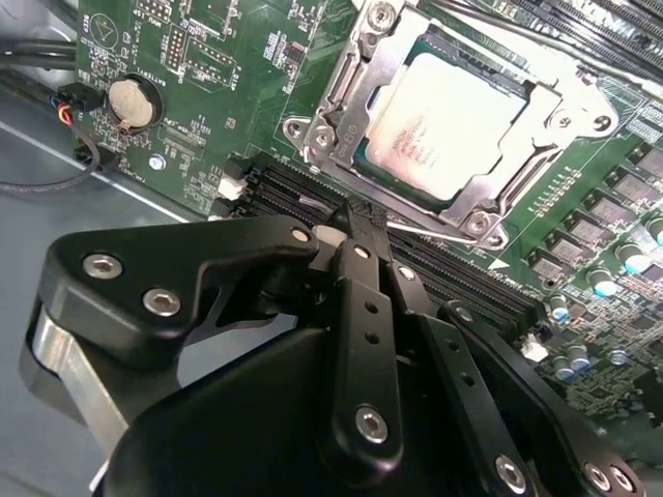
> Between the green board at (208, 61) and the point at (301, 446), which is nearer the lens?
the point at (301, 446)
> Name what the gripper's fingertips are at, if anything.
the black memory slots
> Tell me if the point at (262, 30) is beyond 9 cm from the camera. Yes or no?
yes
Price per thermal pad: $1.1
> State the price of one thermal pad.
$1.1
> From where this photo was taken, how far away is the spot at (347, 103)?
14.8 cm
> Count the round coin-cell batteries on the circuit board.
There is one coin-cell battery.
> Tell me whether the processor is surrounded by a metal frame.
Yes, a metal frame surrounds the processor.
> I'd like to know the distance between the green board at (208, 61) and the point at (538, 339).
17.6 cm
